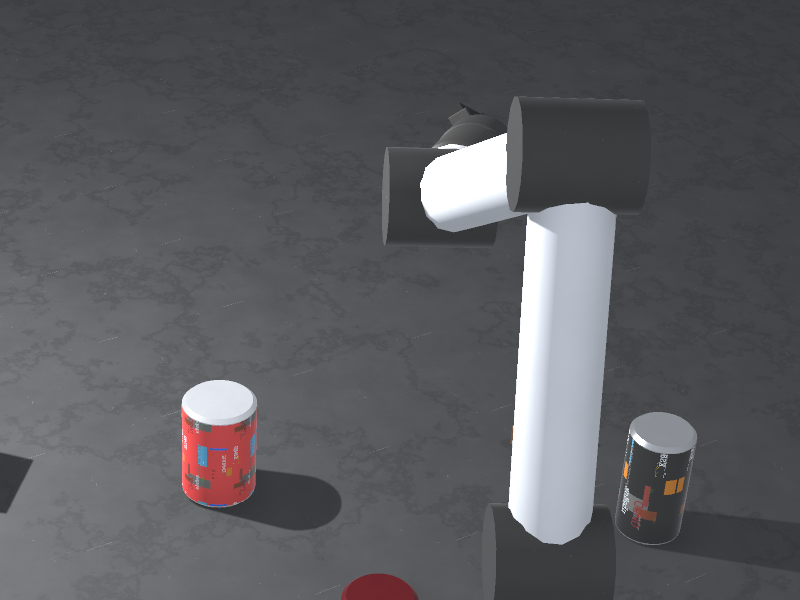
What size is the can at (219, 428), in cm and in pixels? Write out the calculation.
Real span: about 12.7 cm
Opposite edges: (219, 380), (219, 507)
Span in pixels = 507 - 380 = 127 px
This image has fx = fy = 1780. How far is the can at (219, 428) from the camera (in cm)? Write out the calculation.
Depth = focal length * real span / span in pixels = 1780 * 12.7 / 127 = 178.0 cm
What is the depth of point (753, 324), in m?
2.137
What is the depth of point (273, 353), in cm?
202.2
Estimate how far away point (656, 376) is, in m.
2.031
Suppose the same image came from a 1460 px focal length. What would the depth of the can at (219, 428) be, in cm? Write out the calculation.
Depth = focal length * real span / span in pixels = 1460 * 12.7 / 127 = 146.0 cm
